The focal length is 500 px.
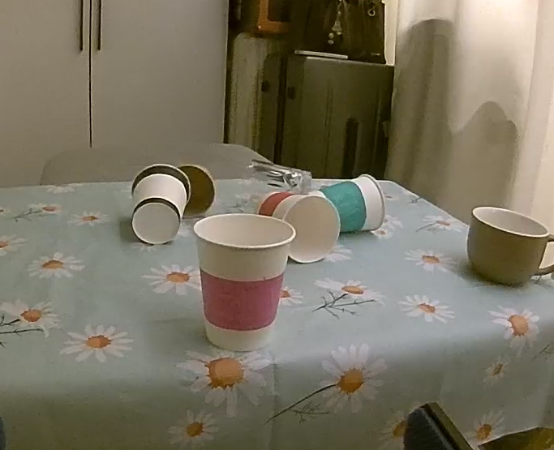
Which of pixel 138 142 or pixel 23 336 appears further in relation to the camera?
pixel 138 142

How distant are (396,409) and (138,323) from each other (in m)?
0.239

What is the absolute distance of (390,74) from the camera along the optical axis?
1.478 metres

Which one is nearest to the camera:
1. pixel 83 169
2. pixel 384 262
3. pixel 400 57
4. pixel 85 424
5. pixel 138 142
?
pixel 85 424

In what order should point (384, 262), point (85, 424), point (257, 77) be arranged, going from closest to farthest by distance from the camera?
point (85, 424) → point (384, 262) → point (257, 77)

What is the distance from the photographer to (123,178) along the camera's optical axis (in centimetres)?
95.2

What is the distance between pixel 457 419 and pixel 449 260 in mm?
206

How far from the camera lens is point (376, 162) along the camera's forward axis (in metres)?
1.561

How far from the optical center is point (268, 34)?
1.588m

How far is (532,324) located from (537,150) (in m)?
0.769

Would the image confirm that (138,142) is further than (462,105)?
Yes

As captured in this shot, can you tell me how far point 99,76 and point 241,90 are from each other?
20.37 inches

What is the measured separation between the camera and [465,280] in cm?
54.6

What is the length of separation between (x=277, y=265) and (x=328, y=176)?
120.1 centimetres

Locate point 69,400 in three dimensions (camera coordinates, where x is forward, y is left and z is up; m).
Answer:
(0.314, 0.144, -0.122)

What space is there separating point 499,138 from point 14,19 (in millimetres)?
1604

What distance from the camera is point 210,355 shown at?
0.367 metres

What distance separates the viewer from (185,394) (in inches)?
13.50

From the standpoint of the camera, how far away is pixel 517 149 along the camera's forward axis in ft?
3.932

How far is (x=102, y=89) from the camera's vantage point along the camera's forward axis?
1700 millimetres

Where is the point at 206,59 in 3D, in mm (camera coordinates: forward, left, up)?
(1796, 249, 622)

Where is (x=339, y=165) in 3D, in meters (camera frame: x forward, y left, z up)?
(1.533, -0.194, 0.185)
